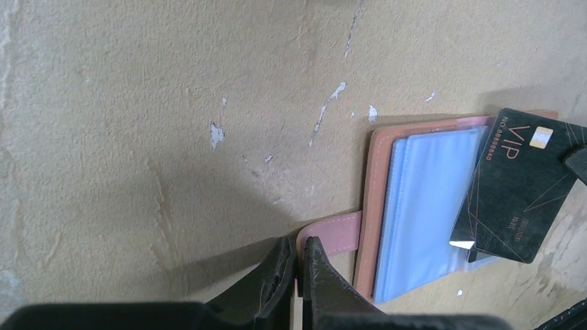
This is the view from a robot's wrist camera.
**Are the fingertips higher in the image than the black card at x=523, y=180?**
no

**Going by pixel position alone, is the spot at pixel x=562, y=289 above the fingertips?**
no

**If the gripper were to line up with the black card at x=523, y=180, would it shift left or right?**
right

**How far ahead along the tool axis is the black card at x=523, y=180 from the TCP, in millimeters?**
approximately 49 millimeters

